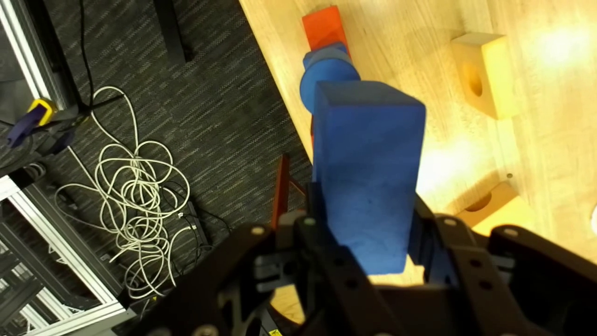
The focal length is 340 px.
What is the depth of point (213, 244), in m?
1.695
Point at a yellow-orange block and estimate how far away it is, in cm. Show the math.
Location: (479, 48)
Endpoints: (477, 32), (491, 116)
Apparent size = sqrt((491 - 477)^2 + (116 - 32)^2) = 85 px
Real size ≈ 8.3 cm
Depth = focal length * real size / apparent size = 340 * 8.3 / 85 = 33.2 cm
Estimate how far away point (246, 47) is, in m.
1.318
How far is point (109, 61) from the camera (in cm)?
135.0
